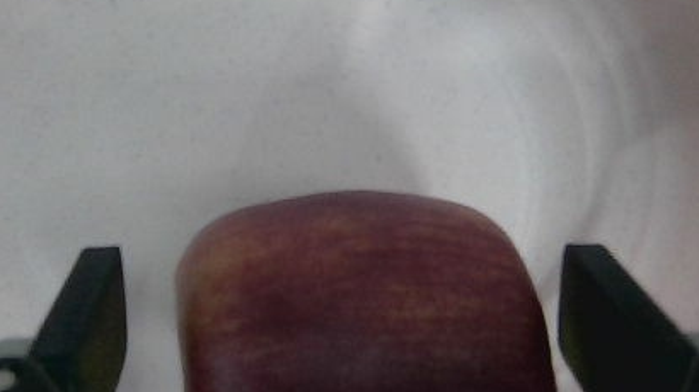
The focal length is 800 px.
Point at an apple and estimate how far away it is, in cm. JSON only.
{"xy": [365, 343], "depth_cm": 12.4}
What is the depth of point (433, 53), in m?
0.17
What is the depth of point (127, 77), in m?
0.17
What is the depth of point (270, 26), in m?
0.17
